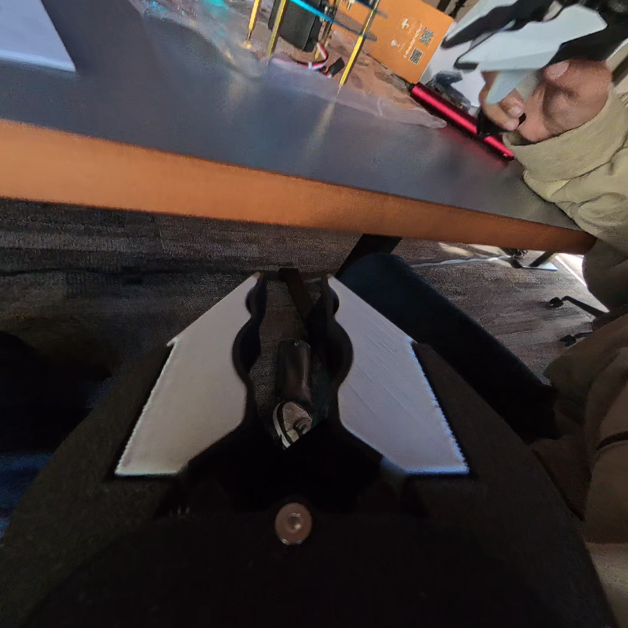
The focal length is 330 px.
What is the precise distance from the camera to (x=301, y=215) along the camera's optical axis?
0.614 feet

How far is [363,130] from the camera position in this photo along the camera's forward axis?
263mm

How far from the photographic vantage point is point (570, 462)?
0.275 m

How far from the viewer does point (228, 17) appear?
0.311 metres

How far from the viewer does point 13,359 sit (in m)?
0.487

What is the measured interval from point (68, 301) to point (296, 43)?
867 millimetres

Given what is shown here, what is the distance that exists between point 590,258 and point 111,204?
1.632ft

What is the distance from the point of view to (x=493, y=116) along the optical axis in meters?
0.326

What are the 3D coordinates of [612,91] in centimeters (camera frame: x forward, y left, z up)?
(29.9, -25.7, 19.4)

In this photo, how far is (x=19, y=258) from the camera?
2.812ft

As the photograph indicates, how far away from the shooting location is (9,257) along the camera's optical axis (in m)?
0.843

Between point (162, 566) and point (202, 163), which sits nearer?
point (162, 566)

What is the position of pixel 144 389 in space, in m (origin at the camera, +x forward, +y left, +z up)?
(0.078, 0.041, -0.018)

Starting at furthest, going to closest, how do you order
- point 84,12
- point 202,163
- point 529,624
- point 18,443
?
1. point 18,443
2. point 84,12
3. point 202,163
4. point 529,624

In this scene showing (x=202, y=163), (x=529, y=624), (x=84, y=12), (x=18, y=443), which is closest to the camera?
(x=529, y=624)

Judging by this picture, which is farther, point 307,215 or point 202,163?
point 307,215

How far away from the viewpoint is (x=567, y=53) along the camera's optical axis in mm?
230

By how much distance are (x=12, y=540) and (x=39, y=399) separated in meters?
0.614

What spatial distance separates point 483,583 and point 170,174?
15.7cm

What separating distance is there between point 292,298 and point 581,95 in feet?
3.220

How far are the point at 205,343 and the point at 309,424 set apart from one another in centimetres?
89.2

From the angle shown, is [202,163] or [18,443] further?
[18,443]

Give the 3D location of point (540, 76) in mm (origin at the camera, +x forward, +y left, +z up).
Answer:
(297, -196, 209)
